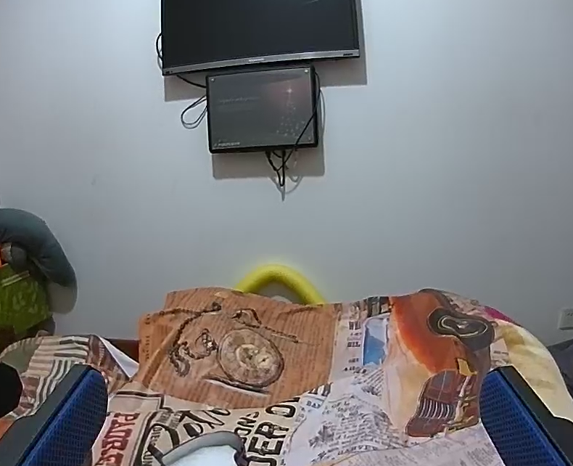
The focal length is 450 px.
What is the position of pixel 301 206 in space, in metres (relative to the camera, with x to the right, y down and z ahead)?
(0.055, -0.098, 1.657)

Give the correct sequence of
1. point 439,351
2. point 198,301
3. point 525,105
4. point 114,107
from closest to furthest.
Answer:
point 439,351, point 198,301, point 525,105, point 114,107

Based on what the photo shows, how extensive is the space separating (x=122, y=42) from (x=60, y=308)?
1212 millimetres

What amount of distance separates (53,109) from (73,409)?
1.99 meters

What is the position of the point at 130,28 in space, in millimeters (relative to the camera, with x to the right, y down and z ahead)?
(-638, -838, 1623)

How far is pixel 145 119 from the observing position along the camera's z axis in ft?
5.51

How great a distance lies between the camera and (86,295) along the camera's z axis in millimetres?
1843

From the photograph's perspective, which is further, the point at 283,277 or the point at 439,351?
the point at 283,277

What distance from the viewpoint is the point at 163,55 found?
155.7 cm

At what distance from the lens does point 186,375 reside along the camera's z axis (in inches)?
30.27

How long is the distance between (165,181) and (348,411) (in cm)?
134.0

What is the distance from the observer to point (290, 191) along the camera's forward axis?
1653 mm

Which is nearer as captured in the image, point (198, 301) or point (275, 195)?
point (198, 301)

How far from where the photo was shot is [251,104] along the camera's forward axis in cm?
154.4

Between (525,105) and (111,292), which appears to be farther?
(111,292)

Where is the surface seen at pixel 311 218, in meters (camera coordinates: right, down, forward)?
(0.092, -0.055, 1.660)

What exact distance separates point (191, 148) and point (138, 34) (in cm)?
54.0

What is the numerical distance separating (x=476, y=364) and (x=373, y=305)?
340 millimetres

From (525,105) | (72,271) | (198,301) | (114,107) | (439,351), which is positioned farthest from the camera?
(72,271)

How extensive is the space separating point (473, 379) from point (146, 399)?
0.57 m

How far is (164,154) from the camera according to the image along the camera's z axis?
1693 mm

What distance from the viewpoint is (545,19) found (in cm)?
139.4

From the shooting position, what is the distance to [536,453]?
0.08 meters
